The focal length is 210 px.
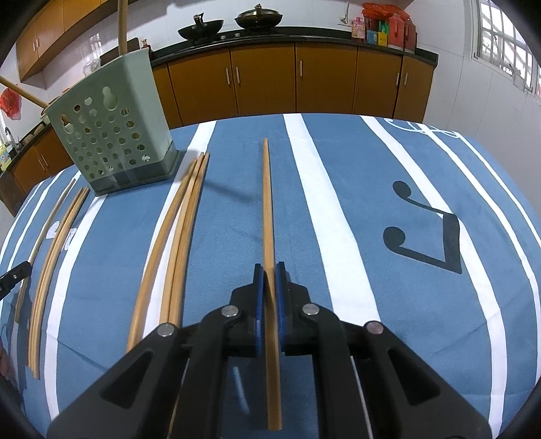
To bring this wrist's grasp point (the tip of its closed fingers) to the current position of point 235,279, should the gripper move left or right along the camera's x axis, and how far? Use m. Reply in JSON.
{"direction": "left", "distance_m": 0.023}

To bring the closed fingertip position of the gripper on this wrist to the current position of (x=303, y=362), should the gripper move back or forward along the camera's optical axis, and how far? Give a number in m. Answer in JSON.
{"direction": "back", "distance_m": 0.034}

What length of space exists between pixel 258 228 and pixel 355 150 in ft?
0.53

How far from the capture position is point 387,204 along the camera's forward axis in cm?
16.7

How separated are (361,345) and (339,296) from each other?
5.7 centimetres

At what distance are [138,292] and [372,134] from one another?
0.33 metres

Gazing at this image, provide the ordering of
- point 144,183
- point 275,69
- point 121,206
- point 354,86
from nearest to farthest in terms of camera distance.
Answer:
point 121,206 → point 144,183 → point 275,69 → point 354,86

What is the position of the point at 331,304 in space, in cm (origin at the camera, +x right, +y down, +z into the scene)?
(3.8, 5.2, 11.6)

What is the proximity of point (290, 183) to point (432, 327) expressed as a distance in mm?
169

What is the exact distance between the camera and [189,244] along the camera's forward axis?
0.15 meters

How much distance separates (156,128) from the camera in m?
0.18

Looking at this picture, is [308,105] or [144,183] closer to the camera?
[144,183]

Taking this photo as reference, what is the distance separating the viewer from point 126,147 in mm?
169

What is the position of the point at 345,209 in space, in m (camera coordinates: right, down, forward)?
(0.063, -0.009, 0.165)

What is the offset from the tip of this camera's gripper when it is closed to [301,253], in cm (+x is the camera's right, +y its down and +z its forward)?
(2.1, -1.3, 1.2)

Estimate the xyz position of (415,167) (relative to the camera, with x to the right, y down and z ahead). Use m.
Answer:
(0.181, -0.066, 0.205)

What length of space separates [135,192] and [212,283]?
0.502 ft

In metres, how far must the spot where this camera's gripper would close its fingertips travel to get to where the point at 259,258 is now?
0.02

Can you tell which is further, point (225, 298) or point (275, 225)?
point (275, 225)

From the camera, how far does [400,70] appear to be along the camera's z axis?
0.98 meters

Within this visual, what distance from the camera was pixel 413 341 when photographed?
3.57 inches

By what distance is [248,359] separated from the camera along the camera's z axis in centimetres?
9.7

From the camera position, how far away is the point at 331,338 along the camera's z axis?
0.06 m

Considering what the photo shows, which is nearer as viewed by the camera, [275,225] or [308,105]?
[275,225]

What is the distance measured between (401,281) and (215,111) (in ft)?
4.47

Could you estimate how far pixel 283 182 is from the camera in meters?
0.19

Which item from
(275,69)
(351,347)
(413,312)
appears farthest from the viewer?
(275,69)
